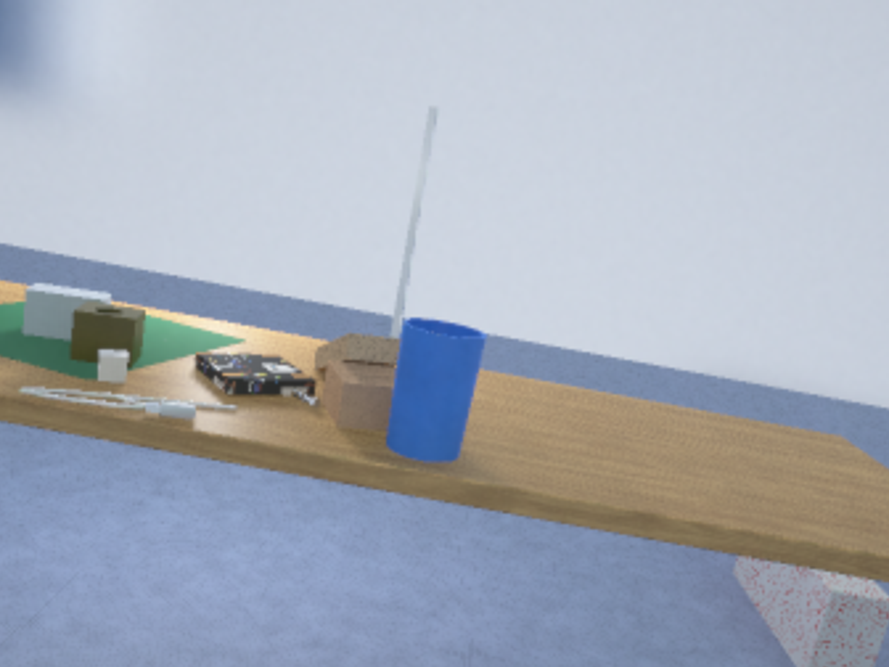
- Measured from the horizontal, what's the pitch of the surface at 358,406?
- 90 deg
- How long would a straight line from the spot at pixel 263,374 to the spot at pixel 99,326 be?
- 21 cm
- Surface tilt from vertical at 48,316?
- 0 deg
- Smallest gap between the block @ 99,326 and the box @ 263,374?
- 7 cm
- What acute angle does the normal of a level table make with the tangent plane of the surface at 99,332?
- 0 deg
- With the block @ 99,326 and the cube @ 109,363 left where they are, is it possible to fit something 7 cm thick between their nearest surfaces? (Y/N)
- N
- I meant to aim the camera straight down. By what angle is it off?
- 80 deg
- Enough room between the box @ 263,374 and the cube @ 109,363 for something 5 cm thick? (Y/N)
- Y
